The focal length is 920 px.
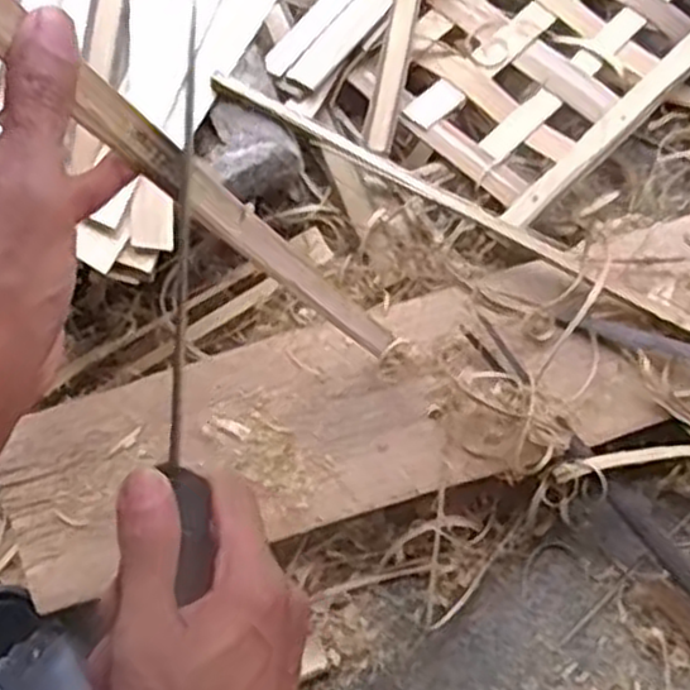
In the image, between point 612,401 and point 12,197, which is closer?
point 12,197

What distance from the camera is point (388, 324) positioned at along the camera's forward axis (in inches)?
23.71

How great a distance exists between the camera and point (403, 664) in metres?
0.600

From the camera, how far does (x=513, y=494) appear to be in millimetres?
613

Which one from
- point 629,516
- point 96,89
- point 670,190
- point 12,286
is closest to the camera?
point 12,286

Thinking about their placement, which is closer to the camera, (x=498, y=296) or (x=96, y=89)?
(x=96, y=89)

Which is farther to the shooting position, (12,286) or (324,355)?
(324,355)

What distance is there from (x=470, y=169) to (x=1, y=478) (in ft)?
1.225

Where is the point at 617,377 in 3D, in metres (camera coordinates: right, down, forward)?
(0.176, 0.021, 0.592)

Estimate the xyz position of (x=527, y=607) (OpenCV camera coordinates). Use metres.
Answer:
(0.122, 0.176, 0.607)

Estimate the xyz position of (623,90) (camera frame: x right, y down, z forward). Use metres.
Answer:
(0.201, -0.183, 0.669)

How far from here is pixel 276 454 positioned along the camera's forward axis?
58.7cm

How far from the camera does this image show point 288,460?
1.923 ft

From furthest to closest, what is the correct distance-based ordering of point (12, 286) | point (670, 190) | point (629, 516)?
point (670, 190)
point (629, 516)
point (12, 286)

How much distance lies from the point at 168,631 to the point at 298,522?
256mm

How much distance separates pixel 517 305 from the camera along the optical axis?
600 millimetres

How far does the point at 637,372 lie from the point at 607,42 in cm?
25.7

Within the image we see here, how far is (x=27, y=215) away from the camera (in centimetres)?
28.2

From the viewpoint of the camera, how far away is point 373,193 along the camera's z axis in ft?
2.193

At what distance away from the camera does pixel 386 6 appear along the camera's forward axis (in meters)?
0.675

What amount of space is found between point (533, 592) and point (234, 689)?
1.100ft

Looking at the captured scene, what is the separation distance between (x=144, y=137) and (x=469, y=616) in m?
0.396

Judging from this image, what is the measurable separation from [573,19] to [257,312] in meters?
0.323
